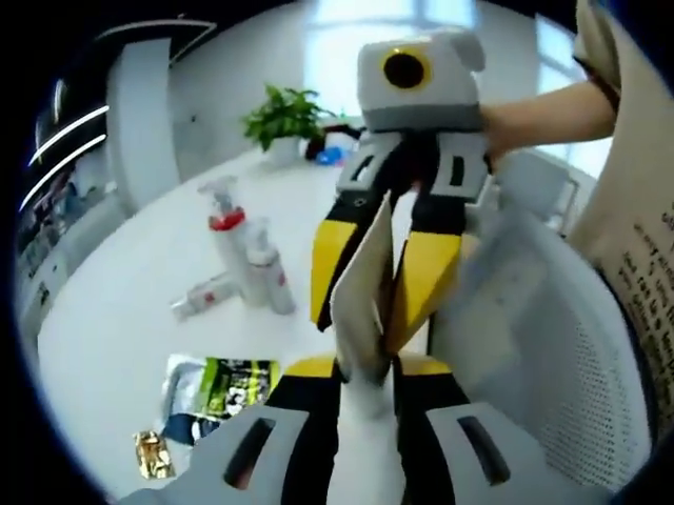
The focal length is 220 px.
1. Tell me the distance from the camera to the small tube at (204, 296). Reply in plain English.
Maybe 256 millimeters.
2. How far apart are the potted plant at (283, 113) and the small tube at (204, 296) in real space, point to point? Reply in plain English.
811 millimeters or so.
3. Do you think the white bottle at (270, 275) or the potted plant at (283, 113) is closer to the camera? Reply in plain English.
The white bottle is in front.
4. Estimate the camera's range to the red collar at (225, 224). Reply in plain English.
Looks like 200 millimeters.
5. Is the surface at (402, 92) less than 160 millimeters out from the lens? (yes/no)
Yes
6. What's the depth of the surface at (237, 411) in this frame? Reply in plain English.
It's roughly 157 millimeters from the lens.
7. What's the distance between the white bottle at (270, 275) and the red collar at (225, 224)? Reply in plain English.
That's roughly 72 millimeters.
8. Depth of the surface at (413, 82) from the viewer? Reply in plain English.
Close to 94 millimeters.
